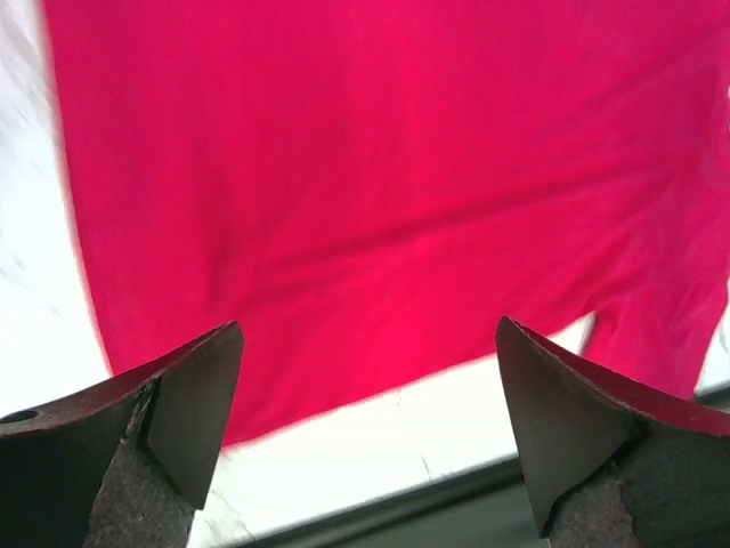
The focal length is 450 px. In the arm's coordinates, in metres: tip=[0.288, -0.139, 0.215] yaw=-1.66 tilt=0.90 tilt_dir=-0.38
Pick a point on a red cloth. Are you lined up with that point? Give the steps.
Red cloth: at (361, 179)
Spot straight below the gripper: (279, 292)
Offset right in the image: about 0.064 m
Offset up in the image: about 0.088 m
Image right, in the arm's axes = (cos(yaw), sin(yaw)) = (cos(-1.66), sin(-1.66)) = (-0.089, -0.996)
Image up, in the arm's axes = (-sin(yaw), cos(yaw)) = (0.996, -0.089)
Move = offset right * image right + offset up * image up = 0.064 * (-0.089, -0.996) + 0.088 * (0.996, -0.089) = (0.082, -0.072) m
Target = tip + move = (0.288, -0.139) + (0.082, -0.072) = (0.370, -0.211) m
Length of the move = sqrt(0.082^2 + (-0.072)^2) = 0.109 m
Lined up (within 0.02 m)? 0.109 >= 0.02, so no
